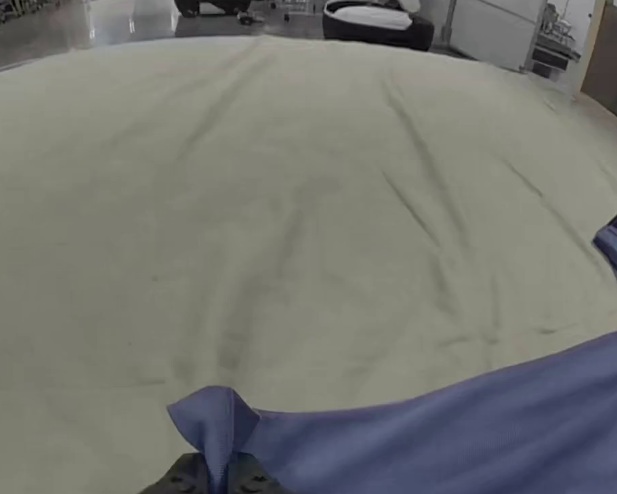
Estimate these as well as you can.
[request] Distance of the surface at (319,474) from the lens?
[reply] 0.146 m, roughly.
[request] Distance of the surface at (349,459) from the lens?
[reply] 0.152 m, roughly.
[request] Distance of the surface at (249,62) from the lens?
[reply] 0.605 m, roughly.
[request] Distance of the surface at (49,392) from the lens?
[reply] 0.159 m, roughly.
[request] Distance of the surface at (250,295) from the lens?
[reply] 0.232 m, roughly.
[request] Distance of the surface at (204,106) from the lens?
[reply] 0.442 m, roughly.
